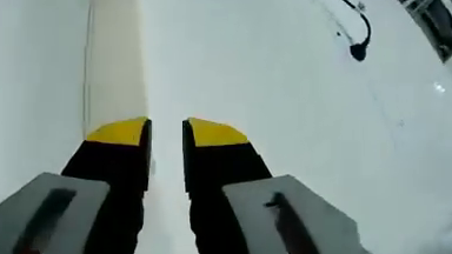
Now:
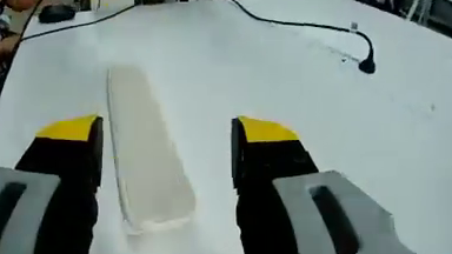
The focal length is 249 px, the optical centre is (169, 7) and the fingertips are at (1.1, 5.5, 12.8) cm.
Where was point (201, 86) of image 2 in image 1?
[191, 22]
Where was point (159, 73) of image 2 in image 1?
out of view
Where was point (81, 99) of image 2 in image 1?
[65, 17]
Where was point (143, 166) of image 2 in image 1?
[111, 106]
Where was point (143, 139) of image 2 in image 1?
[117, 75]
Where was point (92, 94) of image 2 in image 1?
[75, 12]
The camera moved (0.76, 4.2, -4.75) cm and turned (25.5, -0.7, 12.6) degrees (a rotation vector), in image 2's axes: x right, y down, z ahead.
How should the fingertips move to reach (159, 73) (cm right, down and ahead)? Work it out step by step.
In image 1: out of view, so can't triangulate
Estimated depth ≈ 38.5 cm
Right of the camera ≈ -1.5 cm
Down from the camera ≈ 10.5 cm
Offset = (right, down, depth) - fingertips = (-1.5, 10.5, 38.5) - (1.1, 5.5, 12.8) = (-2.6, 5.0, 25.7) cm
Between the fingers? no
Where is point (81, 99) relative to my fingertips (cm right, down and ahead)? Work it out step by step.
In image 1: (65, 17)
Lens distortion: too large to triangulate
Estimated depth ≈ 30.9 cm
Right of the camera ≈ -12.0 cm
Down from the camera ≈ 12.6 cm
Offset = (right, down, depth) - fingertips = (-12.0, 12.6, 30.9) - (1.1, 5.5, 12.8) = (-13.1, 7.1, 18.1) cm
Between the fingers? no
